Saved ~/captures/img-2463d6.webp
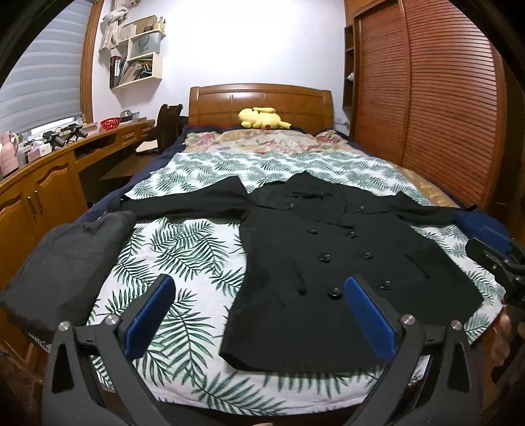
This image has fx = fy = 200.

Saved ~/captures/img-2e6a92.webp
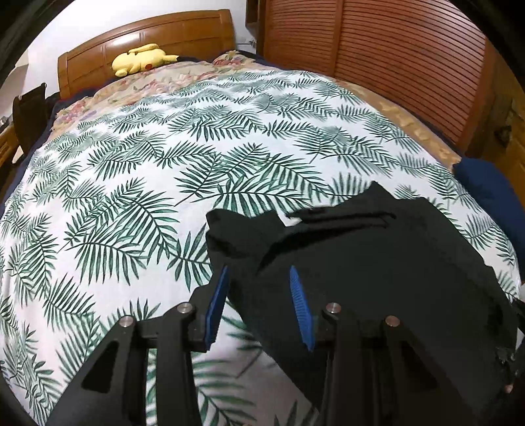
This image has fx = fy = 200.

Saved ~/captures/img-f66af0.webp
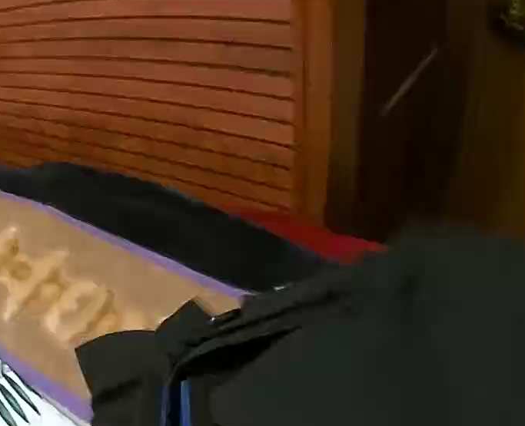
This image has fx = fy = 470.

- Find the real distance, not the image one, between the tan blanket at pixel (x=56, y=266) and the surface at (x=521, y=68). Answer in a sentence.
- The distance from the tan blanket at pixel (x=56, y=266) to the surface at (x=521, y=68) is 75.2 centimeters.
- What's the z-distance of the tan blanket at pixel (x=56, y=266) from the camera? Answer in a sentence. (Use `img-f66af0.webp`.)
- The tan blanket at pixel (x=56, y=266) has a depth from the camera of 38.6 centimeters.
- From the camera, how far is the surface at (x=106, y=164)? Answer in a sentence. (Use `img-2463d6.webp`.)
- Measured from the camera, the surface at (x=106, y=164) is 113.6 centimeters away.
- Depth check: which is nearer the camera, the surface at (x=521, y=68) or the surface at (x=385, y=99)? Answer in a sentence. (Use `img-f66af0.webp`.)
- The surface at (x=521, y=68) and the surface at (x=385, y=99) differ in depth, and the closer of them is the surface at (x=385, y=99).
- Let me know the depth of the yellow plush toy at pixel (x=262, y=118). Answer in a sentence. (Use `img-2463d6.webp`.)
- The estimated depth of the yellow plush toy at pixel (x=262, y=118) from the camera is 160.0 centimeters.
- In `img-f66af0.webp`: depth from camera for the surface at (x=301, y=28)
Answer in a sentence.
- Seen from the camera, the surface at (x=301, y=28) lies at a depth of 37.7 centimeters.
